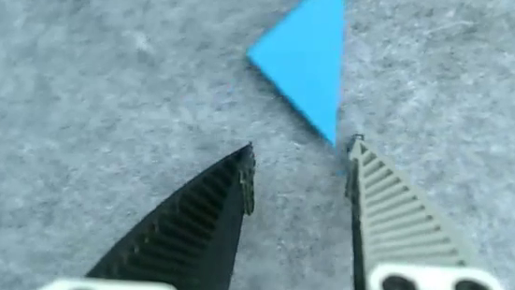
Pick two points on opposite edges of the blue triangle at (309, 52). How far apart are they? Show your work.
Physical size ~ 2.5 cm
Edges: (249, 48), (342, 55)
Size in pixels = sqrt((342 - 249)**2 + (55 - 48)**2) = 93 px
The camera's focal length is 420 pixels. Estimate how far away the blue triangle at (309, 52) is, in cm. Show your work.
Depth = focal length * physical size / size in pixels = 420 * 2.5 / 93 = 11.3 cm
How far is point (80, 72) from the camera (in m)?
0.121
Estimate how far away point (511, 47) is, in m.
0.110
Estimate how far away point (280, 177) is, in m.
0.127
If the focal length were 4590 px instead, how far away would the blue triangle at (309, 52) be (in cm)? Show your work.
Depth = focal length * physical size / size in pixels = 4590 * 2.5 / 93 = 123.4 cm
